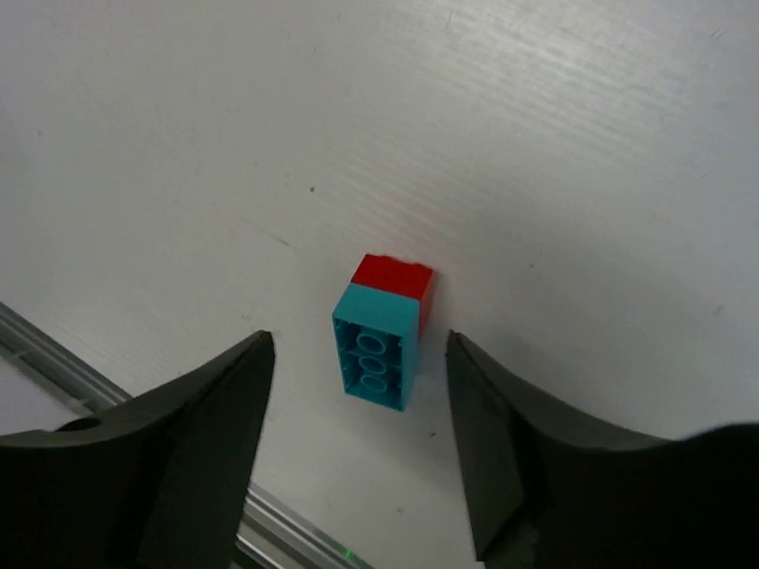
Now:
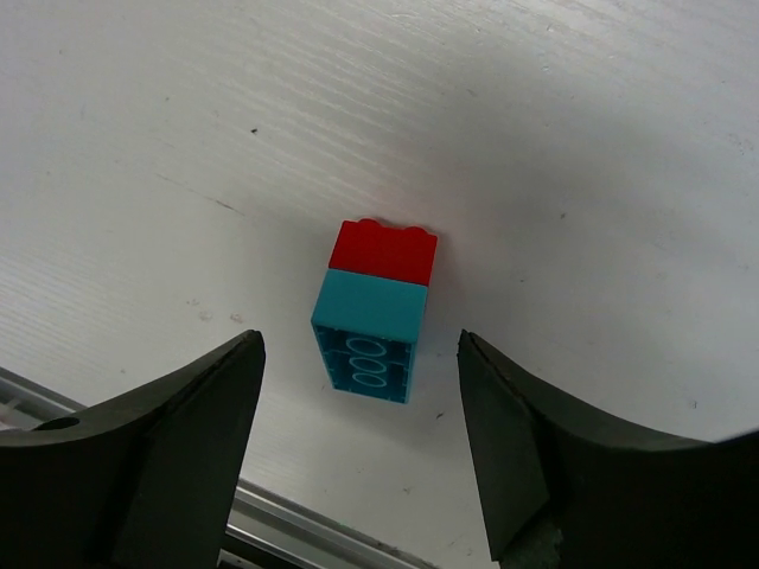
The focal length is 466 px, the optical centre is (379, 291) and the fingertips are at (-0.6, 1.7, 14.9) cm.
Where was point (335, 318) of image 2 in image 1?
[349, 314]
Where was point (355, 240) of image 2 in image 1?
[372, 266]
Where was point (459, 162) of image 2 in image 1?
[455, 221]
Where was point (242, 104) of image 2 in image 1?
[306, 171]
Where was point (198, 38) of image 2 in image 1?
[284, 127]
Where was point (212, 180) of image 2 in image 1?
[277, 223]
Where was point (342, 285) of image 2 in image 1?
[358, 293]
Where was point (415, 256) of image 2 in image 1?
[415, 280]
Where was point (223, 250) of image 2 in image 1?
[276, 276]
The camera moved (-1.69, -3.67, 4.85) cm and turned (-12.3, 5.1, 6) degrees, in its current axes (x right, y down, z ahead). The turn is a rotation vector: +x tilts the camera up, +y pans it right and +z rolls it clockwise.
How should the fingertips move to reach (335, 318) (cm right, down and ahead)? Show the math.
Same point in image 1: (349, 314)
Lens distortion: small
With the camera's turn undone = (349, 314) rotated by (12.3, -5.1, -6) degrees = (304, 218)
Parallax in y = 218 - 318 = -100 px
Pixels from centre = 218 - 291 = -73 px
Depth = (focal length * move down - pixels from centre * move ahead) / parallax = (466 * (-3.67) - (-73) * 4.85) / (-100) = (-1710.22 - (-354.05)) / (-100) = -1356.17 / (-100) = 13.6 cm
Right of the camera = (x - centre x) * depth / focal length = (335 - 379) * 13.6 / 466 = -1.3 cm
Down from the camera = (y - centre y) * depth / focal length = (318 - 291) * 13.6 / 466 = 0.8 cm
Offset = (right, down, depth) - fingertips = (-1.3, 0.8, 13.6) - (-0.6, 1.7, 14.9) = (-0.7, -0.9, -1.3) cm
Between the fingers? maybe
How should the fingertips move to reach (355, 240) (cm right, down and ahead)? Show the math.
Same point in image 1: (372, 266)
Lens distortion: small
With the camera's turn undone = (372, 266) rotated by (12.3, -5.1, -6) degrees = (321, 166)
Parallax in y = 166 - 240 = -74 px
Pixels from centre = 166 - 291 = -125 px
Depth = (focal length * move down - pixels from centre * move ahead) / parallax = (466 * (-3.67) - (-125) * 4.85) / (-74) = (-1710.22 - (-606.25)) / (-74) = -1103.97 / (-74) = 14.9 cm
Right of the camera = (x - centre x) * depth / focal length = (355 - 379) * 14.9 / 466 = -0.8 cm
Down from the camera = (y - centre y) * depth / focal length = (240 - 291) * 14.9 / 466 = -1.6 cm
Offset = (right, down, depth) - fingertips = (-0.8, -1.6, 14.9) - (-0.6, 1.7, 14.9) = (-0.2, -3.3, 0.0) cm
Between the fingers? no
